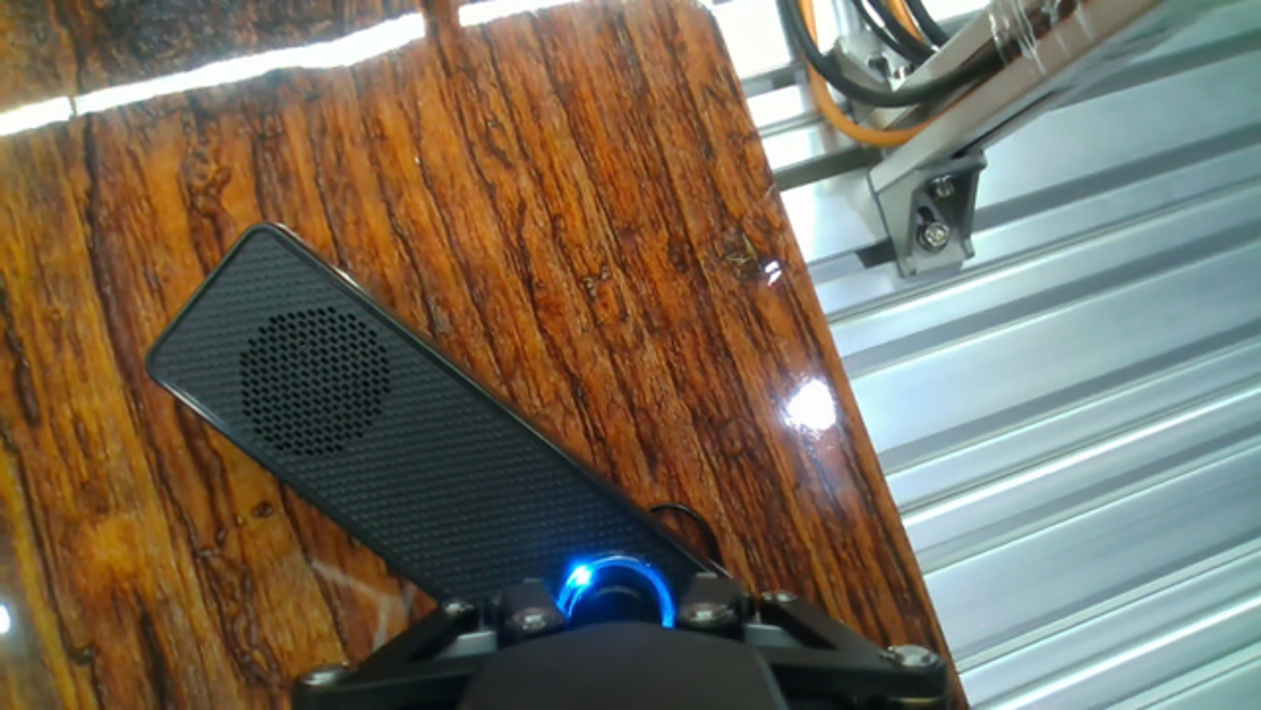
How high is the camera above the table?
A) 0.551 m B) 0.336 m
B)
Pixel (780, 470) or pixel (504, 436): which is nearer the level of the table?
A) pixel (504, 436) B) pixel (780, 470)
B)
